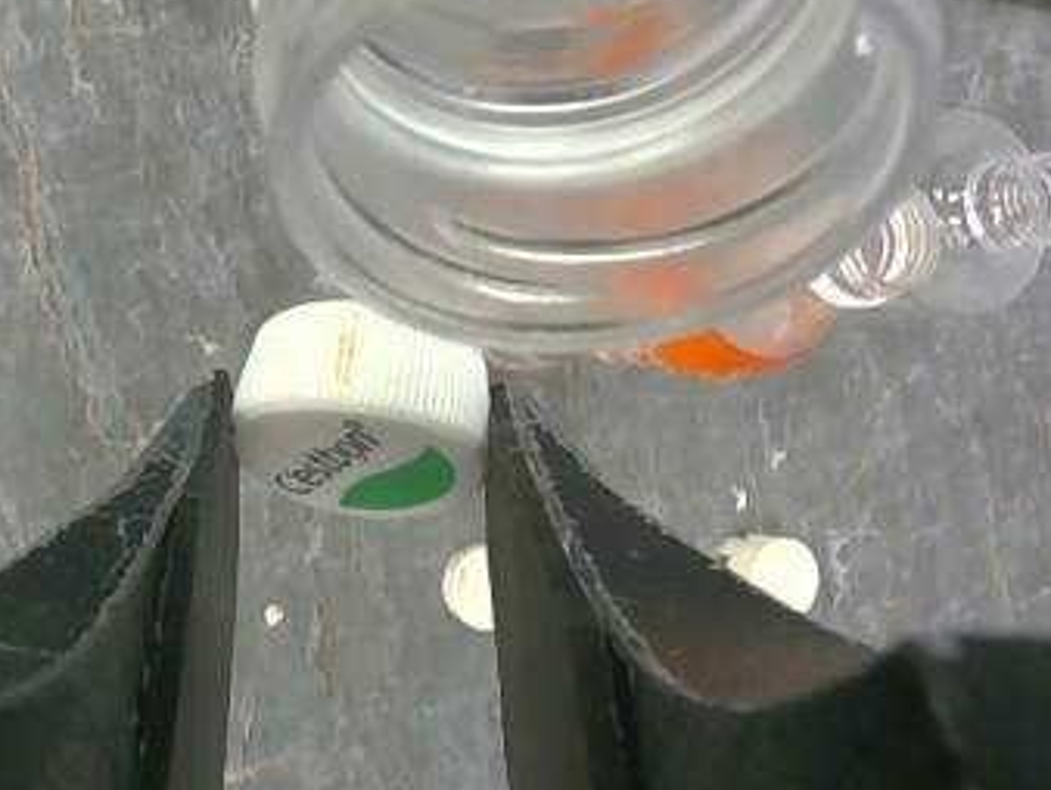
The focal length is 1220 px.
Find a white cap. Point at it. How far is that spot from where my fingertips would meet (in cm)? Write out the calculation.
Where the fingertips would meet: at (366, 421), depth ≈ 14.9 cm
White cap: at (365, 412), depth ≈ 13.1 cm
Forward = object depth − fingertip depth = 13.1 − 14.9 = -1.8 cm
Right of the fingertips ≈ 0.0 cm
Down from the fingertips ≈ -0.3 cm
Total distance = √(forward² + right² + down²) = √((-1.8)² + 0.0² + (-0.3)²) = 1.8 cm
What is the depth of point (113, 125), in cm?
42.7
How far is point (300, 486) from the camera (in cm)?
14.3
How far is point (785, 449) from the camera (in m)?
0.515
